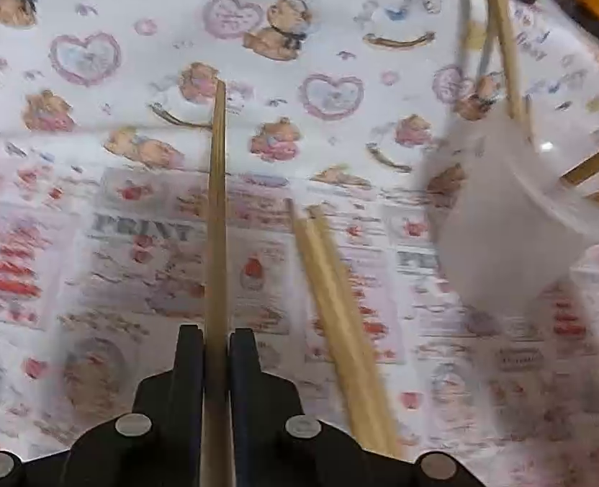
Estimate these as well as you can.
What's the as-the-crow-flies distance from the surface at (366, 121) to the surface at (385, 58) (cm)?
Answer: 4.3 cm
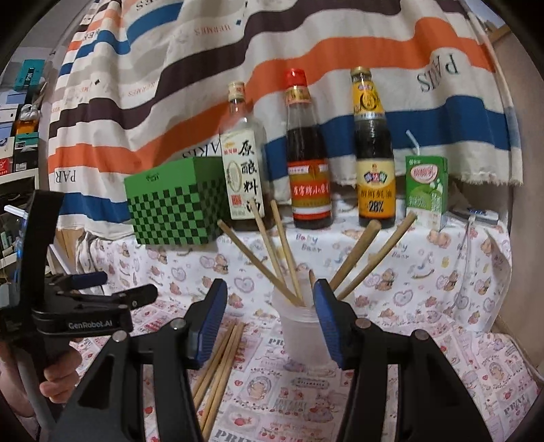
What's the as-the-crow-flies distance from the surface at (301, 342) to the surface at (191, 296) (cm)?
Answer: 24.9 cm
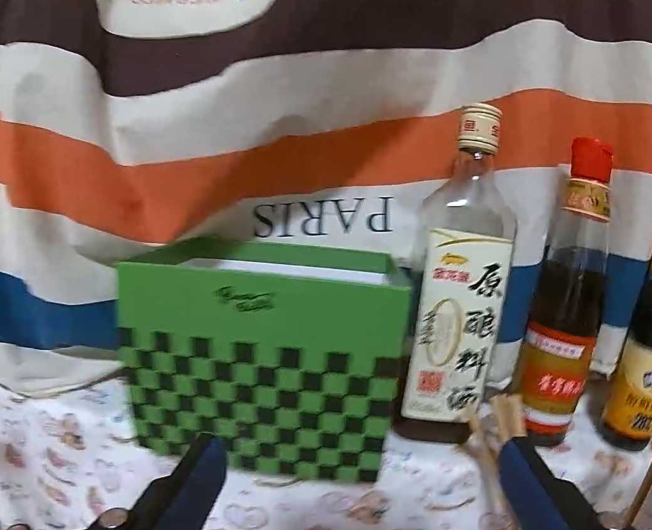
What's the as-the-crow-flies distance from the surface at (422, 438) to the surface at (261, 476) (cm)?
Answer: 12.7 cm
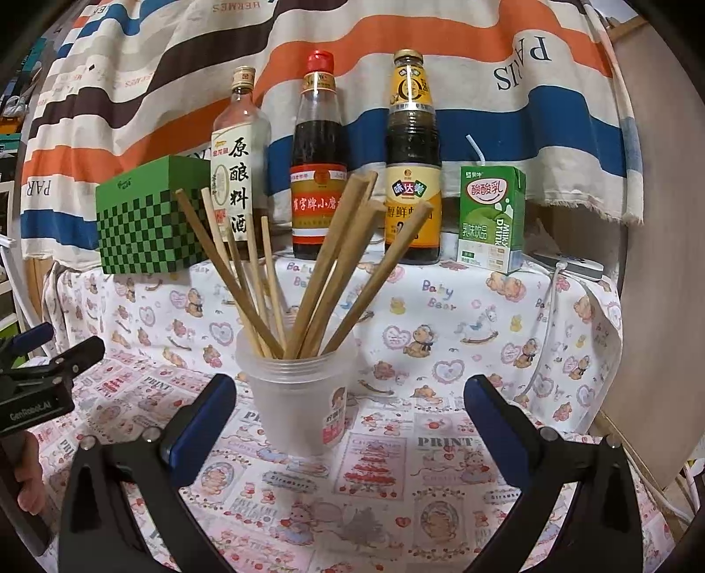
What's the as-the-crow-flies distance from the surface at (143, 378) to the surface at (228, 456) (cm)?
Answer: 20.3 cm
